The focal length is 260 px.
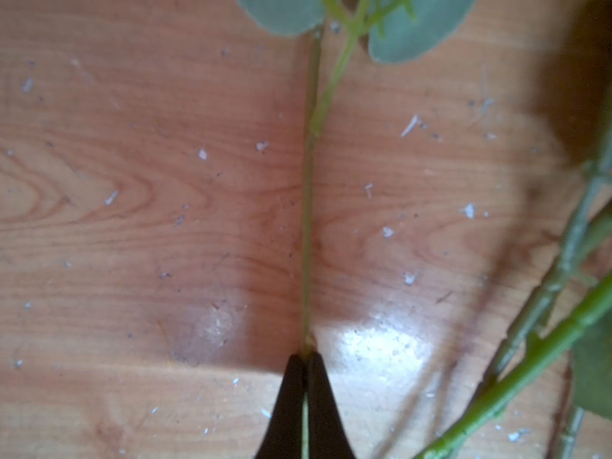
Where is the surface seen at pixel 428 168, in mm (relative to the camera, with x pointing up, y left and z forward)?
(18, -39, 81)

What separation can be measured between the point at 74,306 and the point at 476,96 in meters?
0.149

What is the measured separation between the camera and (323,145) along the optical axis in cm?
7.9

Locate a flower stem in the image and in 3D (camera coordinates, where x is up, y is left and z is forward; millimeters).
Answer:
(307, 218), at (4, -1, 85)

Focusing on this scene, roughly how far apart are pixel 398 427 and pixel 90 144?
14.7cm

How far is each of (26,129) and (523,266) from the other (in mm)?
167

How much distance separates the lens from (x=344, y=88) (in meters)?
0.075

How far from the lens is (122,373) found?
0.099m

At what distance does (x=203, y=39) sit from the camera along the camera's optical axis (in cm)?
7.2

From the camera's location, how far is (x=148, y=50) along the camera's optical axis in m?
0.073

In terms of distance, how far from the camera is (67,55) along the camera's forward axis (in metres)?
0.073

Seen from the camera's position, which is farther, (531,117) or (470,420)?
(470,420)

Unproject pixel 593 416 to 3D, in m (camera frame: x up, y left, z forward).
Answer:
(-0.069, -0.114, 0.106)

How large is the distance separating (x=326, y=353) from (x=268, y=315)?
0.026 metres

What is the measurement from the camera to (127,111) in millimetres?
77

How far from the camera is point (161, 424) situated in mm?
105
